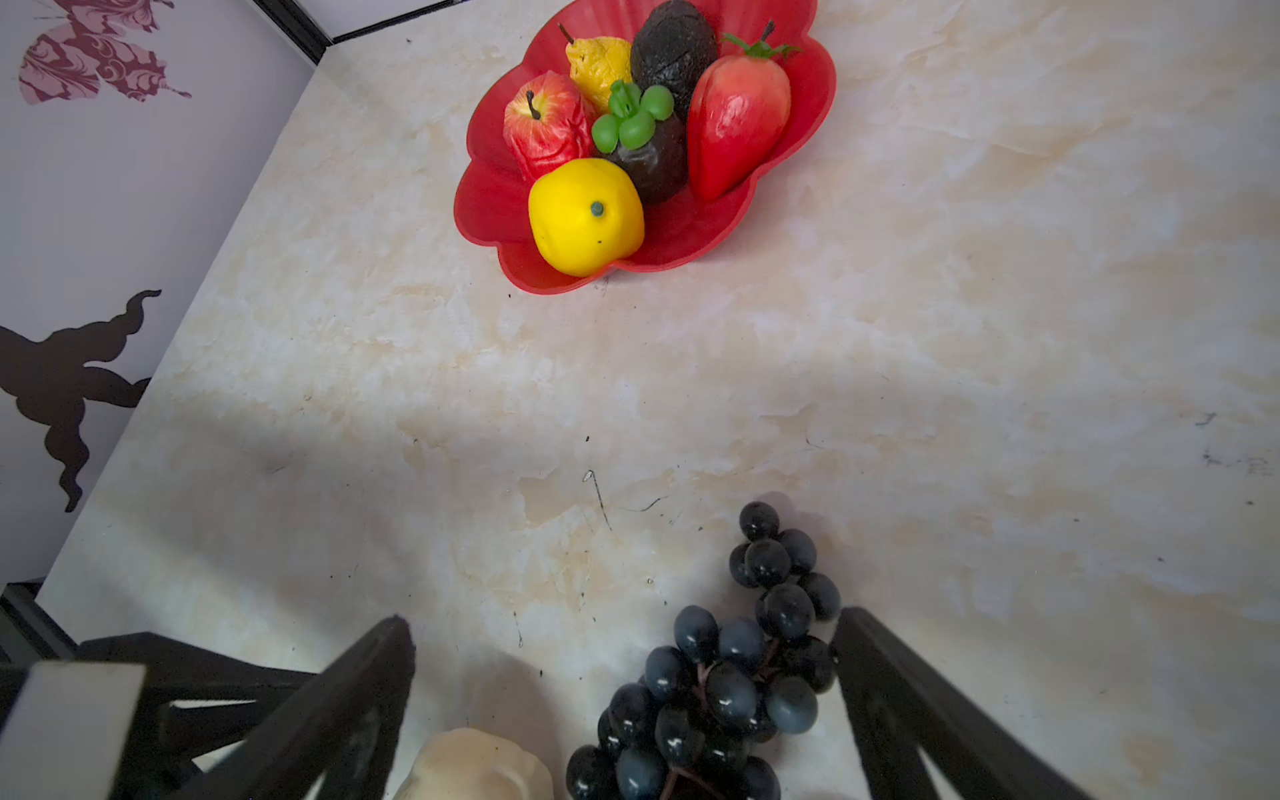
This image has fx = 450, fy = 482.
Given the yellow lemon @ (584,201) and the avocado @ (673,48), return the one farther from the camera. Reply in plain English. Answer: Depth comparison of the yellow lemon @ (584,201) and the avocado @ (673,48): the farther is the avocado.
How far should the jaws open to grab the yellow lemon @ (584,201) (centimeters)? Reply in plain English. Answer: To grasp the yellow lemon @ (584,201), the gripper must open about 6.1 cm.
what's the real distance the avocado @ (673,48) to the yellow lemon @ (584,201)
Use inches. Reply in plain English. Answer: Between the avocado @ (673,48) and the yellow lemon @ (584,201), the distance is 5.1 in.
